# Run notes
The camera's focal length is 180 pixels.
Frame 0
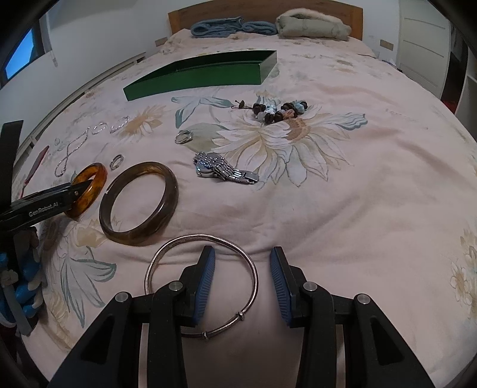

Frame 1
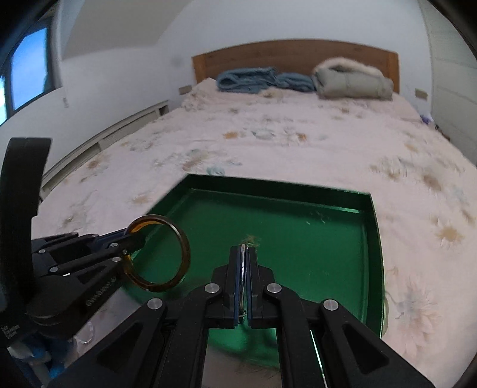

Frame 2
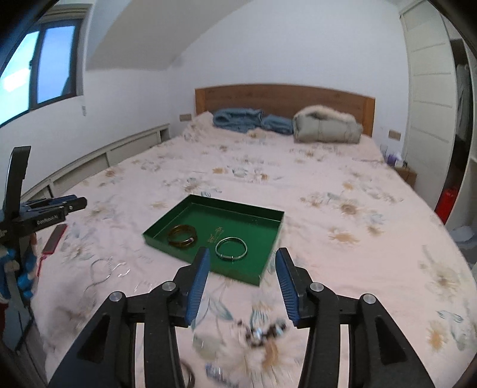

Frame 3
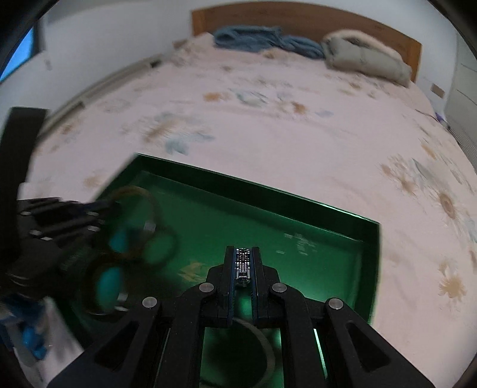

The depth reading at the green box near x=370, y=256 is 13.0 cm.
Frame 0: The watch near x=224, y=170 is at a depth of 13.5 cm.
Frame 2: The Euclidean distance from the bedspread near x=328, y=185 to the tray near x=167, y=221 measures 59.8 cm.
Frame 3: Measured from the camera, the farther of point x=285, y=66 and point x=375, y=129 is point x=285, y=66.
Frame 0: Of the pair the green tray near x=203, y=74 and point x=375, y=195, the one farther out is the green tray near x=203, y=74.
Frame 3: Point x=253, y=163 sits 23.5 cm from the camera.
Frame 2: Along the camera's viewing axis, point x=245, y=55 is 142.4 cm out.
